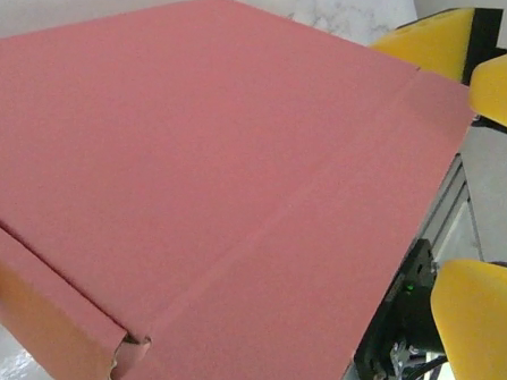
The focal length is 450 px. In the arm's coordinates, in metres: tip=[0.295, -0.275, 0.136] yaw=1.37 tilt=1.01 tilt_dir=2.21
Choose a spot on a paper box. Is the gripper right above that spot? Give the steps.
Paper box: at (197, 180)
Where the gripper would land: (211, 280)
Gap right in the picture ≈ 0.004 m
Gap up in the picture ≈ 0.022 m
Picture right, in the arm's axes = (cos(yaw), sin(yaw)) = (cos(1.37), sin(1.37)) = (0.199, 0.980)
Picture up, in the arm's axes = (-sin(yaw), cos(yaw)) = (-0.980, 0.199)
Move = gap right · picture right + gap up · picture up = 0.004 · (0.199, 0.980) + 0.022 · (-0.980, 0.199) = (-0.021, 0.008) m
Target = tip + move = (0.295, -0.275) + (-0.021, 0.008) = (0.274, -0.267) m
Distance to move = √((-0.021)² + 0.008²) = 0.022 m
Lined up (within 0.02 m)? 0.022 ≥ 0.02, so no
